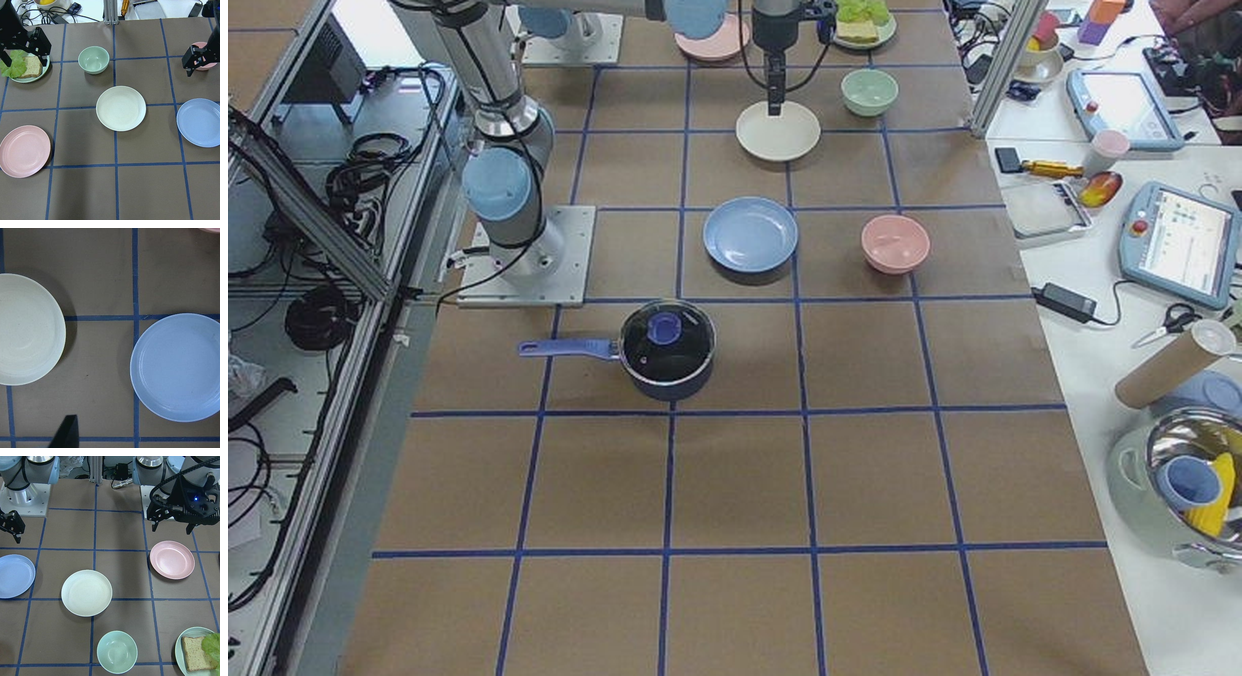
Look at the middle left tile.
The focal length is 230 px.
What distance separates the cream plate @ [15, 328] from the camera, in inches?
The z-distance from the camera to the cream plate @ [15, 328] is 18.0 inches.

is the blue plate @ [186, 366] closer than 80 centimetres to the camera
Yes.

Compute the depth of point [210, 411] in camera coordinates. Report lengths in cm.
The range from the camera to point [210, 411] is 42.9 centimetres.

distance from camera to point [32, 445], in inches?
The distance between the lens and point [32, 445] is 19.3 inches.

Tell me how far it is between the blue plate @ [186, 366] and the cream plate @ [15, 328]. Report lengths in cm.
A straight line from the blue plate @ [186, 366] to the cream plate @ [15, 328] would be 33.1 centimetres long.

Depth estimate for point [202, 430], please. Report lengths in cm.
The depth of point [202, 430] is 45.0 centimetres.

